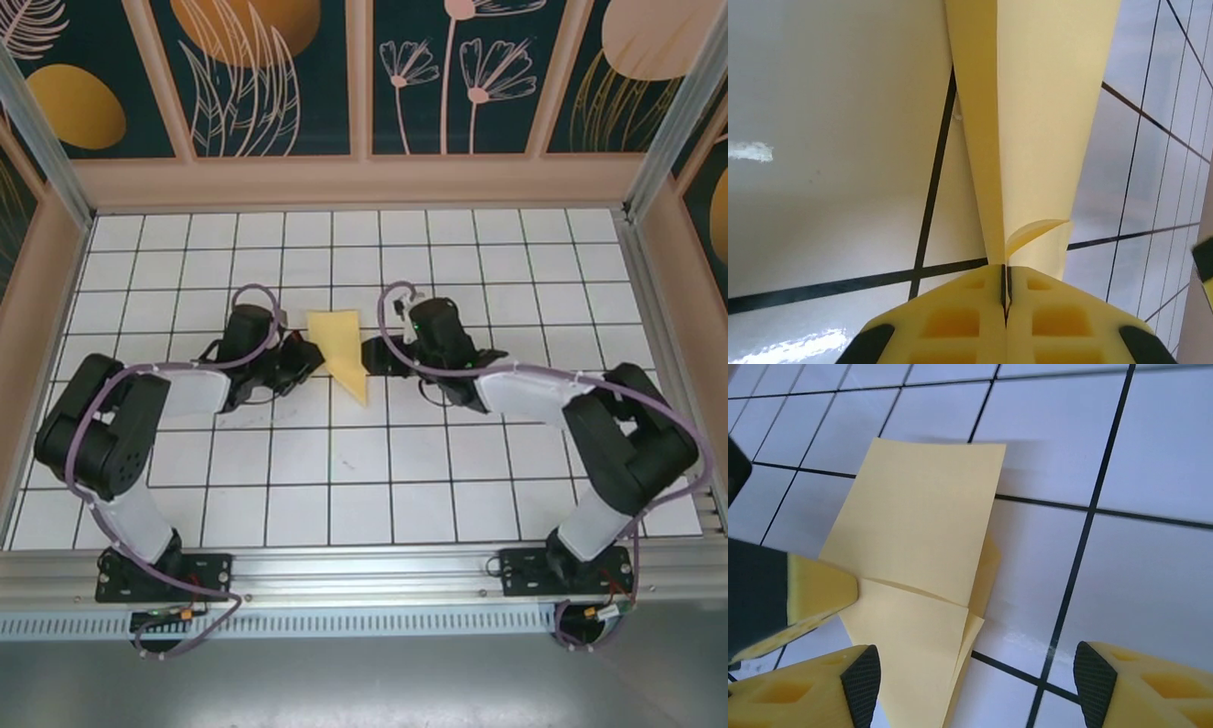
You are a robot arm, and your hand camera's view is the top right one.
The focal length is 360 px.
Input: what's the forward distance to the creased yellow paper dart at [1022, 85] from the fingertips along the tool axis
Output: 0.075 m.
